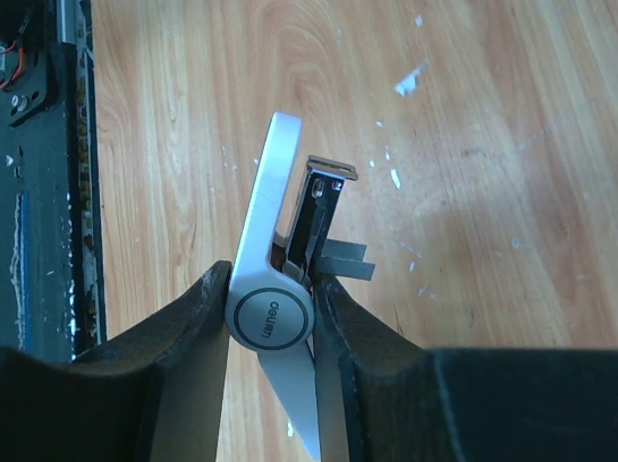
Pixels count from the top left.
Prompt: Along the optical axis, what's the offset from the spot at <167, 443> to the spot at <466, 194>? I need it in mm.
Response: 110 millimeters

Prompt: Along the optical axis, what's the offset from the spot at <140, 343> to the spot at <108, 17>? I need it in mm.
Response: 242 millimeters

Prompt: Along the optical axis, what's the offset from the spot at <416, 43> to the spot at <28, 6>? I need it in mm.
Response: 163 millimeters

Prompt: What's the z-distance of the spot at <65, 249> from the camera? I need it in mm.
Response: 324 millimeters

